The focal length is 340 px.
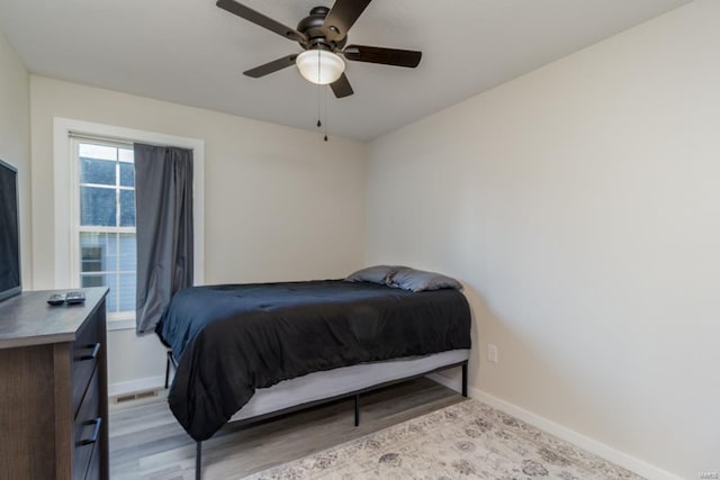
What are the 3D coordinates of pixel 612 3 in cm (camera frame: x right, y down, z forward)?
(131, -122, 178)

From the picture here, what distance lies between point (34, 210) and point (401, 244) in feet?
10.2

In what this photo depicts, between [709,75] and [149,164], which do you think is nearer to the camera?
[709,75]

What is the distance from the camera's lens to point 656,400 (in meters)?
1.87

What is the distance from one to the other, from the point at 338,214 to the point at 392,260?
33.7 inches

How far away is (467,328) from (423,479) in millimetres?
1233

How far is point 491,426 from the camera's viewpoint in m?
2.41

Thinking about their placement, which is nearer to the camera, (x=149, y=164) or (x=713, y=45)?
(x=713, y=45)

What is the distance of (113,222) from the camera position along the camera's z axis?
294cm

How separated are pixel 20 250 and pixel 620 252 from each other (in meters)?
3.77

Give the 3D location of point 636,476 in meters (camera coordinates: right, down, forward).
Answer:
(1.53, 1.31, 1.90)

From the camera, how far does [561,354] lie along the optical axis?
230 centimetres

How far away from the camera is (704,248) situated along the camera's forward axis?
5.66ft

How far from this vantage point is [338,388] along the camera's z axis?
230cm

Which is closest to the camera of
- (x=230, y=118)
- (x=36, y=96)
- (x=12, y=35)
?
(x=12, y=35)

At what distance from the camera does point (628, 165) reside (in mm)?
2006

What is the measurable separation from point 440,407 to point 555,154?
206 cm

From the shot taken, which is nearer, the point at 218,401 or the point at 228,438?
the point at 218,401

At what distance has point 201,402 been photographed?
1.77m

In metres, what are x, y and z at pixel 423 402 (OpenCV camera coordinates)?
(0.51, 1.32, 2.78)

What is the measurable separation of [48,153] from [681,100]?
414cm

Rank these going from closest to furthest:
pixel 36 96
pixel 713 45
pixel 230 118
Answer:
pixel 713 45
pixel 36 96
pixel 230 118

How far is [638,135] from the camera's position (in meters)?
1.96
